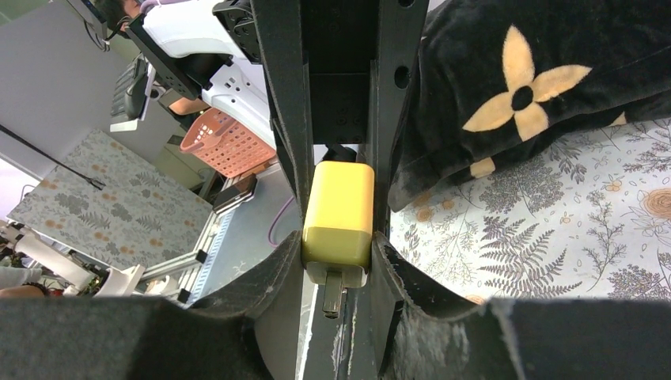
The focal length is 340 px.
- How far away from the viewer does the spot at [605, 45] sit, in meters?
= 0.374
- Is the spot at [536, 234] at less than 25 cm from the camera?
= no
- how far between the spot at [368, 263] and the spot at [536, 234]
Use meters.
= 0.377
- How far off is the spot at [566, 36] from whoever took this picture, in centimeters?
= 38.5
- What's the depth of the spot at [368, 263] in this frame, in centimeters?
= 12.9
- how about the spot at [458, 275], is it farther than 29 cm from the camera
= yes
